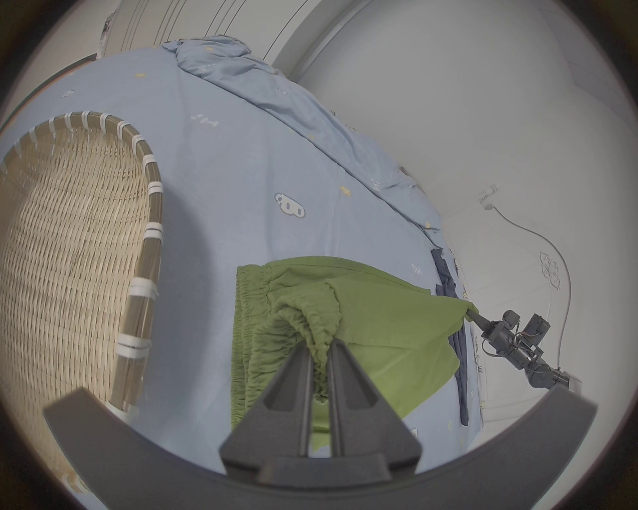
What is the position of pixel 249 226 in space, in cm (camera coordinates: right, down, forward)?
(-8.2, -3.3, 19.2)

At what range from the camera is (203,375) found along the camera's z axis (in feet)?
0.34

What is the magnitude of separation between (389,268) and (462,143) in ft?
5.42

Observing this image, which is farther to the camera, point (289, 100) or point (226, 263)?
point (289, 100)

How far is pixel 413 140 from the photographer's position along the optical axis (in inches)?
46.10

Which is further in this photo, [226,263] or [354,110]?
[354,110]

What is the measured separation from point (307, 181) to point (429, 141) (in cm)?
151.2

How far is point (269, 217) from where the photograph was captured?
8.52 inches

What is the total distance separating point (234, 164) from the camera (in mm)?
216

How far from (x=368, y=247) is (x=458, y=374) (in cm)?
53.0

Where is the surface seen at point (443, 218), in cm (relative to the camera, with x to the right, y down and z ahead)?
(98.4, -28.8, 116.6)

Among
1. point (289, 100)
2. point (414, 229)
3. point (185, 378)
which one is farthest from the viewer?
point (414, 229)

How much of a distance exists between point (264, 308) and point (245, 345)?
0.04m

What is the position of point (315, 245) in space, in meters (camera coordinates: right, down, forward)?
(-0.005, -0.013, 0.248)

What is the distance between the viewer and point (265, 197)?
8.92 inches

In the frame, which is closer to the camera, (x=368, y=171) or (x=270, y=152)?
(x=270, y=152)

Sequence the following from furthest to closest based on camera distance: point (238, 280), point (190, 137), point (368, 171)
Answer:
point (368, 171) → point (190, 137) → point (238, 280)

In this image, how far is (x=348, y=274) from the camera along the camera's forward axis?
237mm

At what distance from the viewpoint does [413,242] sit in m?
0.55

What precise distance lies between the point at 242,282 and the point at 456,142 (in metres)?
1.86

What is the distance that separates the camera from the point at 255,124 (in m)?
0.29

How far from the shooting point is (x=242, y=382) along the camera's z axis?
0.11 m

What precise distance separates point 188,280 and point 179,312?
3.0 cm
